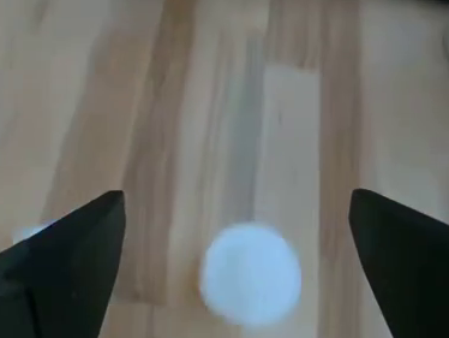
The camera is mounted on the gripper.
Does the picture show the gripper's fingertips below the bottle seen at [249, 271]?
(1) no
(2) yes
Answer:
1
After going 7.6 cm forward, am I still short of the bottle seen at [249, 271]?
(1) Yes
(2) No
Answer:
2
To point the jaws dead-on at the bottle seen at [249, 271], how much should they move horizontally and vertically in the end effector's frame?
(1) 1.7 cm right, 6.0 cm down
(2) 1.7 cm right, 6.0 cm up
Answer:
1
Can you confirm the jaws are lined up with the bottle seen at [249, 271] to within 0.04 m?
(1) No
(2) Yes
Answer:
1
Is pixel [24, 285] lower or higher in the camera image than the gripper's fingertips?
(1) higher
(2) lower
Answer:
2
